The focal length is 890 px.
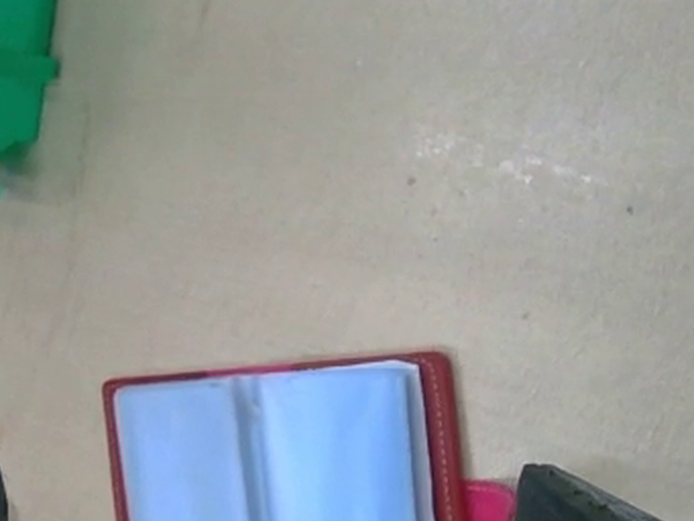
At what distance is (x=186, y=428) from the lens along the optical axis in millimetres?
330

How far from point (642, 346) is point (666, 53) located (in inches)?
3.08

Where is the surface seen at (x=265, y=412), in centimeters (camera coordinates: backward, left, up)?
(-31.3, 2.9, -5.4)

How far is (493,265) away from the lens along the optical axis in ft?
0.90

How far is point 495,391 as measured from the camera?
0.893 ft

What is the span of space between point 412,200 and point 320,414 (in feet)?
0.26

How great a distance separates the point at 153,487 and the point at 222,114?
146mm

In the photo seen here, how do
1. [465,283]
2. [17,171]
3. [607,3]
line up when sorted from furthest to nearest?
1. [17,171]
2. [465,283]
3. [607,3]

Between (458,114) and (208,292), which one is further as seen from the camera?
(208,292)

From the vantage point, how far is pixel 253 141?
1.055 ft

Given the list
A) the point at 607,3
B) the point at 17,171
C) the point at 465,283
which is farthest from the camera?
the point at 17,171

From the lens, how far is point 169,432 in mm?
335

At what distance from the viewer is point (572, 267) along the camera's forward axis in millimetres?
260

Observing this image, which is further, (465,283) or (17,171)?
(17,171)

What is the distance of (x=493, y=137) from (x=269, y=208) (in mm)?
86

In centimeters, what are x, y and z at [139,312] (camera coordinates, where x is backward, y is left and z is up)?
(-35.5, 8.5, -2.1)

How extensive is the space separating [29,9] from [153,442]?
18.5 centimetres

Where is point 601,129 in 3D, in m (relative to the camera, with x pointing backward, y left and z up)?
(-0.256, -0.070, 0.036)

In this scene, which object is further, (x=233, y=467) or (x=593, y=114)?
(x=233, y=467)

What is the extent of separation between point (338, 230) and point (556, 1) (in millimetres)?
97

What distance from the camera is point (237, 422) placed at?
1.038 feet

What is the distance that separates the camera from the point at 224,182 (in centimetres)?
32.9

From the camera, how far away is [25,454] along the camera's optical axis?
0.40 m
